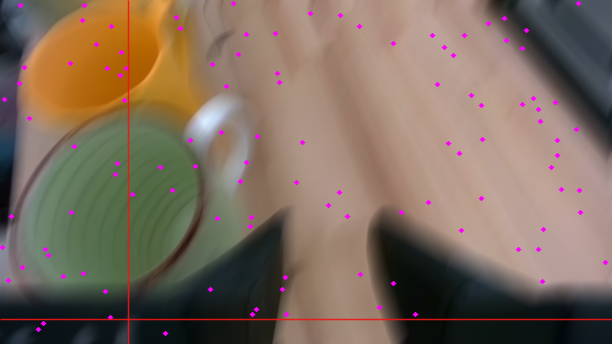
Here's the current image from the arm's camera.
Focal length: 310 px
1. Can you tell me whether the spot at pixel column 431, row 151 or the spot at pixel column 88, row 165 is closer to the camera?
The spot at pixel column 88, row 165
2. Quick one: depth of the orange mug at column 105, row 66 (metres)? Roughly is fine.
0.21 m
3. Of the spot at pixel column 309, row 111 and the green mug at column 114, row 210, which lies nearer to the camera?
The green mug at column 114, row 210
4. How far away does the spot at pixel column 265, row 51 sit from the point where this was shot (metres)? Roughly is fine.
0.50 m
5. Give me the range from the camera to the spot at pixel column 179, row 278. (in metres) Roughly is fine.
0.13 m
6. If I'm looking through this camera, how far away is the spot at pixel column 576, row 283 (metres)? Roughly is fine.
0.32 m
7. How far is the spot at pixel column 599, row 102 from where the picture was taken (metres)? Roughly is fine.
0.39 m
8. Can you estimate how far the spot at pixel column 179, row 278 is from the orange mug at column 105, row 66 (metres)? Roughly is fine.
0.17 m
